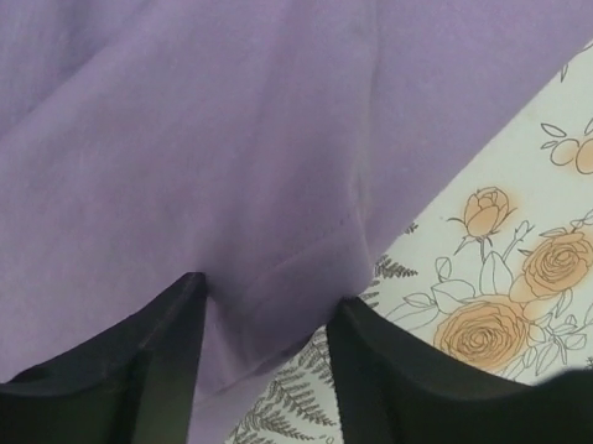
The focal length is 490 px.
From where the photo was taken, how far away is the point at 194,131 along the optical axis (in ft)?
0.47

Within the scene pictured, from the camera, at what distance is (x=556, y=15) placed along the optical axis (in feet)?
0.46

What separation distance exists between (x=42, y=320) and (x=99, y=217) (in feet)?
0.15

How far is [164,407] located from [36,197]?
8.3 centimetres

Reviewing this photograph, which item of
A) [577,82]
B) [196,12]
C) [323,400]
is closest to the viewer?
[196,12]

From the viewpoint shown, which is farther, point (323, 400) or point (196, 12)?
point (323, 400)

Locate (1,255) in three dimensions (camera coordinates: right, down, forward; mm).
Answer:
(-96, 11, 151)

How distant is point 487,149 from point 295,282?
78mm

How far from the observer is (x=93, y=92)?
0.13m

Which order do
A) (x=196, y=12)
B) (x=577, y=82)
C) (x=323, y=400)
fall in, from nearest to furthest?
(x=196, y=12) → (x=577, y=82) → (x=323, y=400)

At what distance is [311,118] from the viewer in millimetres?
137

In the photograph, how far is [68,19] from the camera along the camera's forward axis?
0.423 ft

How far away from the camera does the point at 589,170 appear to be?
17.2 centimetres

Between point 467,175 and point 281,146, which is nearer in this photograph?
point 281,146

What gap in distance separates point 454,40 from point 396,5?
19 mm

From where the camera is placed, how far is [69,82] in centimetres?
13.4

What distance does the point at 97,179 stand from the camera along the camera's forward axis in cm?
14.6

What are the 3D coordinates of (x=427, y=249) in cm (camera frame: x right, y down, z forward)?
(4.7, 1.0, 17.9)

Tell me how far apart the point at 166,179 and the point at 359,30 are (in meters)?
0.07

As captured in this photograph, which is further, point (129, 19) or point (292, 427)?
point (292, 427)

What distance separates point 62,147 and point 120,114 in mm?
20

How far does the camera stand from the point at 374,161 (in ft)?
0.49

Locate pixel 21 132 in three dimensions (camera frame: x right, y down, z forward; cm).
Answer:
(-8.0, -2.6, 13.6)
